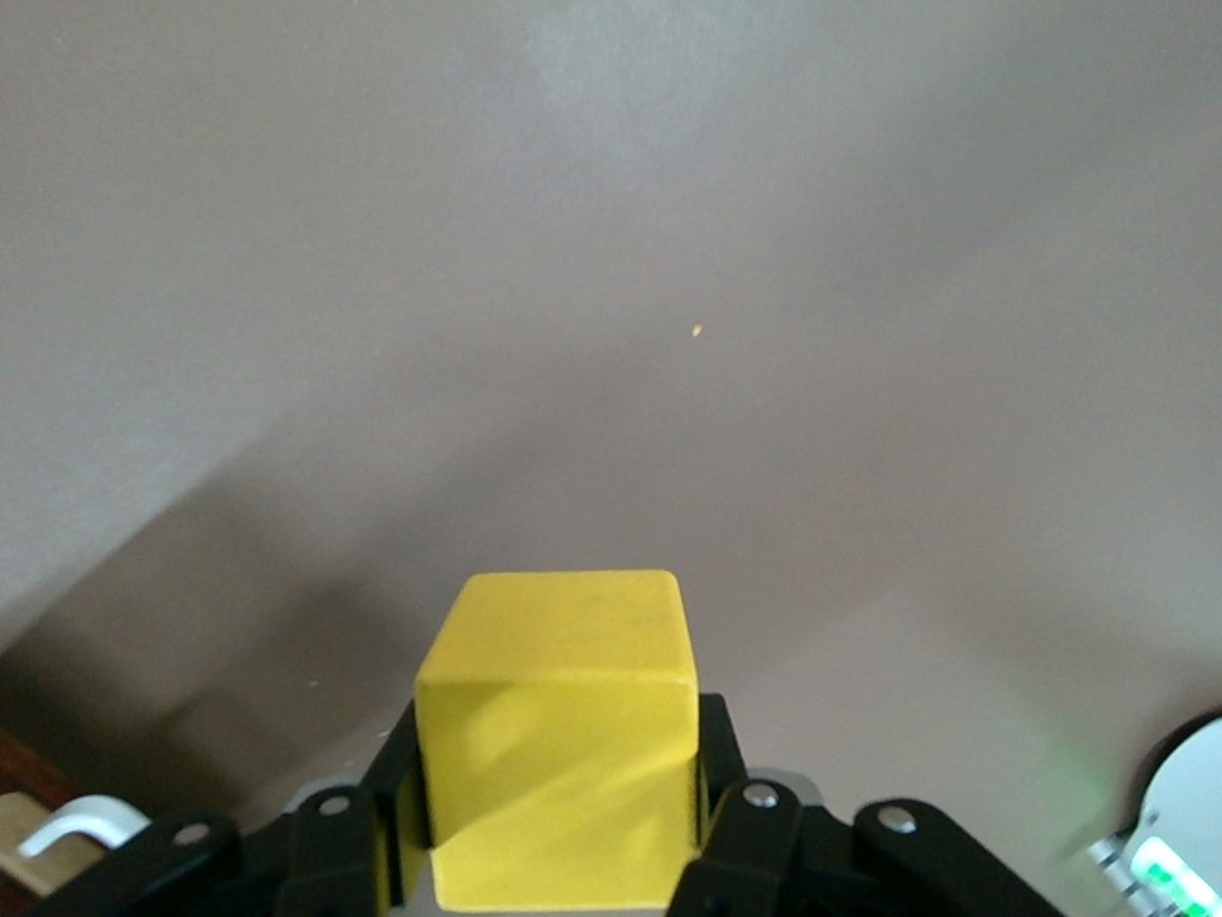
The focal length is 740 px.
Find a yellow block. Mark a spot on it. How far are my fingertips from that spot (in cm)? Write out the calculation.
Where the fingertips would meet: pixel (566, 730), depth ≈ 16.4 cm
Yellow block: pixel (558, 702), depth ≈ 12.6 cm
Ahead = object depth - fingertip depth = 12.6 - 16.4 = -3.8 cm
Right of the fingertips ≈ 0.1 cm
Down from the fingertips ≈ -1.9 cm
Total distance = sqrt(ahead^2 + right^2 + down^2) = sqrt((-3.8)^2 + 0.1^2 + (-1.9)^2) = 4.2 cm
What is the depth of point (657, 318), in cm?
40.4
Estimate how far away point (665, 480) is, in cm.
43.3
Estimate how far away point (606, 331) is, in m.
0.403
